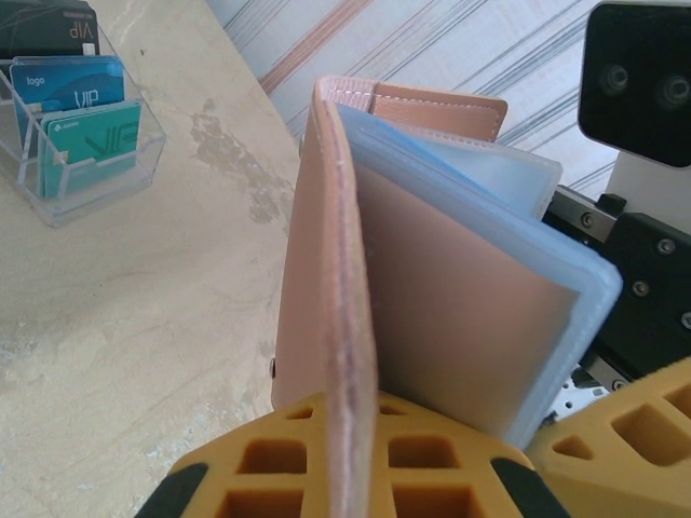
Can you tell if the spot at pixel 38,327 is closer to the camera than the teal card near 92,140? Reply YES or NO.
YES.
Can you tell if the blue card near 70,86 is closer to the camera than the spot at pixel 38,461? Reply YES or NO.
NO.
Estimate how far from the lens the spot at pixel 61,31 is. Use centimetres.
28.4 cm.
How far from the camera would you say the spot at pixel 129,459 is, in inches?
9.8 in.
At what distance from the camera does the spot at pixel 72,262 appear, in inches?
11.0 in.
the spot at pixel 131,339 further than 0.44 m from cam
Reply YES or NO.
NO.
